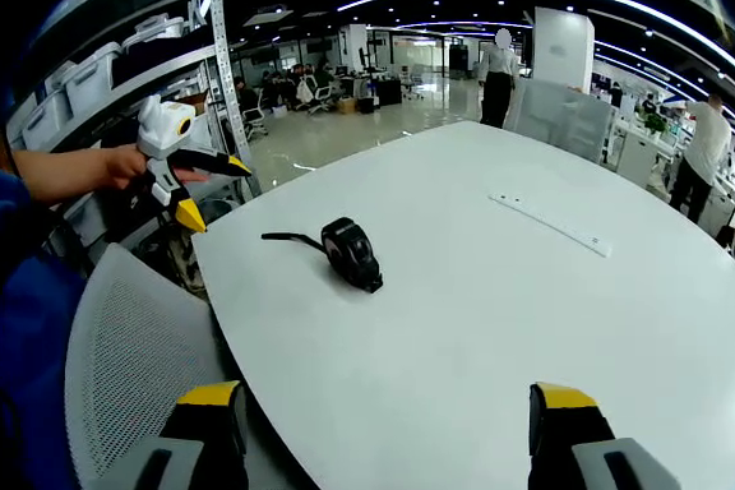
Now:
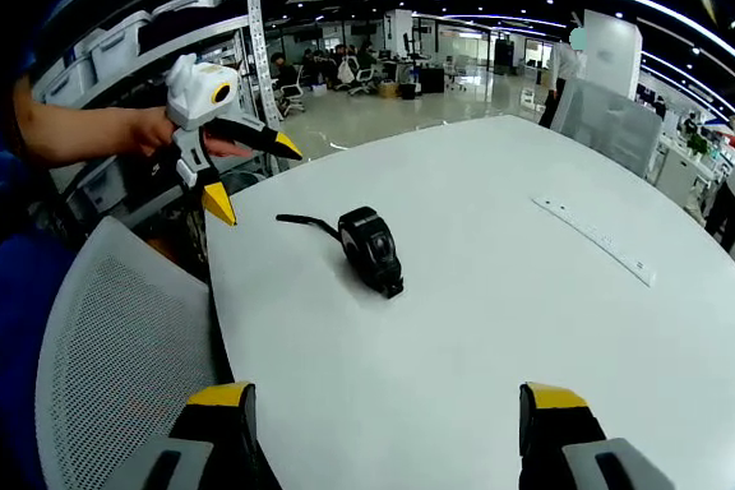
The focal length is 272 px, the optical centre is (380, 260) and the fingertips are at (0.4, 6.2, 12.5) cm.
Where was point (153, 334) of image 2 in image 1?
[166, 348]
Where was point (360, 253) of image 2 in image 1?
[343, 257]
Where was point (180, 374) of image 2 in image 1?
[197, 381]
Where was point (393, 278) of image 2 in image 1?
[373, 276]
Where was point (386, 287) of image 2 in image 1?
[368, 284]
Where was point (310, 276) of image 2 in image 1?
[298, 284]
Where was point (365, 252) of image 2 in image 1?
[347, 254]
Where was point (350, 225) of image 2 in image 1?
[332, 233]
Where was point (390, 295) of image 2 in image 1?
[372, 290]
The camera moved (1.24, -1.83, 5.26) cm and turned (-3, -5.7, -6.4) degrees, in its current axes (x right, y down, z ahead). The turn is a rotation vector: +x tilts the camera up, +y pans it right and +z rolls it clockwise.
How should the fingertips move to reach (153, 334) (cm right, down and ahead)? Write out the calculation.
Same point in image 1: (166, 348)
Lens distortion: too large to triangulate
Estimated depth ≈ 21.0 cm
Right of the camera ≈ -24.6 cm
Down from the camera ≈ 8.1 cm
From the fingertips = (right, down, depth) − fingertips = (-24.6, 8.1, 21.0) − (0.4, 6.2, 12.5) = (-25.0, 1.9, 8.5) cm
Between the fingers? no
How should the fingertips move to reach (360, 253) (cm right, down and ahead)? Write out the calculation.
Same point in image 1: (343, 257)
Lens distortion: too large to triangulate
Estimated depth ≈ 31.4 cm
Right of the camera = (x − centre x) × depth / focal length = (360 − 380) × 31.4 / 272 = -2.3 cm
Down from the camera = (y − centre y) × depth / focal length = (253 − 260) × 31.4 / 272 = -0.8 cm
From the fingertips = (right, down, depth) − fingertips = (-2.3, -0.8, 31.4) − (0.4, 6.2, 12.5) = (-2.7, -7.0, 18.9) cm
Between the fingers? no
